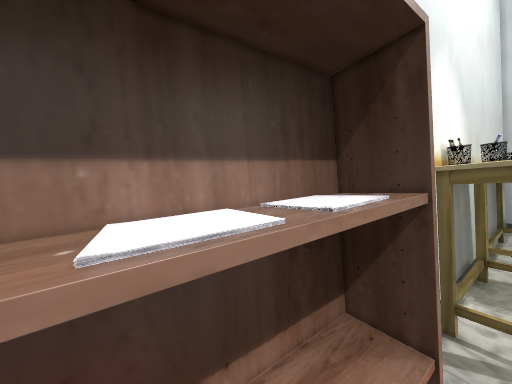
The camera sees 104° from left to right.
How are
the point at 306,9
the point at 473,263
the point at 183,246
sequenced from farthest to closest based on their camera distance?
the point at 473,263, the point at 306,9, the point at 183,246

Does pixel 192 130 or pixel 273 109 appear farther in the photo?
pixel 273 109

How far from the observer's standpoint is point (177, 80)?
0.290m

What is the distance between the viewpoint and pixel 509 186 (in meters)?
2.204

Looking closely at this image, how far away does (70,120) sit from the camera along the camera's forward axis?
226mm

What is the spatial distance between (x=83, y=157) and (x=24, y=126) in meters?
0.054

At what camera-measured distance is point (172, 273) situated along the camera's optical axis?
4.69 inches

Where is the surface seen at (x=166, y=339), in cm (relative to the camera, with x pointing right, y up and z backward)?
(-12.4, -20.5, -27.9)

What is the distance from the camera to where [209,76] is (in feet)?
1.040

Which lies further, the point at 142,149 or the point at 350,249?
the point at 350,249

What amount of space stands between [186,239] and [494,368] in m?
1.248

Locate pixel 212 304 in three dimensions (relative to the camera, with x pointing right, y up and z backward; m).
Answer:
(-0.068, -0.177, -0.317)

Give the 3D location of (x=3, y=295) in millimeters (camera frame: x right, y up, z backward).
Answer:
(-108, -44, -86)

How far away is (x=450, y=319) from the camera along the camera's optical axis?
0.882 metres

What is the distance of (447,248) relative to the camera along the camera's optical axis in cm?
87.0

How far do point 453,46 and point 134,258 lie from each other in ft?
6.062

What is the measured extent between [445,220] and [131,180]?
1.159m

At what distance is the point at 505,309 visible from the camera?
102.6 cm

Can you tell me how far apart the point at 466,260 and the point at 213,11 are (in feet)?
6.165

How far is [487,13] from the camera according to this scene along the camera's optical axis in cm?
177.1

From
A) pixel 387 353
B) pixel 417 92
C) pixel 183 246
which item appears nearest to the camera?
pixel 183 246

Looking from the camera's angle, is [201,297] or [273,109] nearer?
[201,297]

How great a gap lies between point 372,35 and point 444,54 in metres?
1.176
